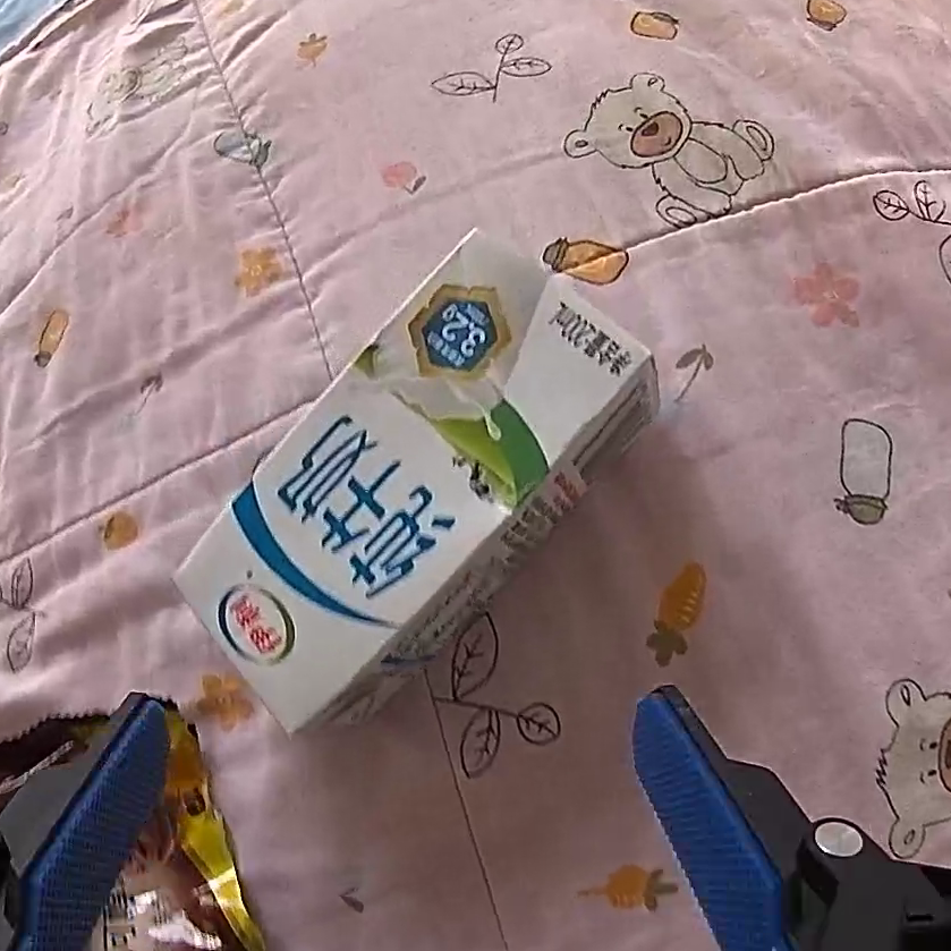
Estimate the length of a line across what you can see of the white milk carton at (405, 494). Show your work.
Actual span ≈ 10.8 cm
Opposite edges: (243, 671), (585, 299)
Span in pixels = √((585 - 243)² + (671 - 299)²) = 505 px
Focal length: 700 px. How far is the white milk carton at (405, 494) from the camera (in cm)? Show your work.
Depth = focal length × actual span / span in pixels = 700 × 10.8 / 505 = 15.0 cm
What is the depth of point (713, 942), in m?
0.132
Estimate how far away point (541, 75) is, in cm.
19.0
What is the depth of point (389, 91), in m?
0.209
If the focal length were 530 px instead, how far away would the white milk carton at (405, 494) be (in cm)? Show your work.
Depth = focal length × actual span / span in pixels = 530 × 10.8 / 505 = 11.3 cm
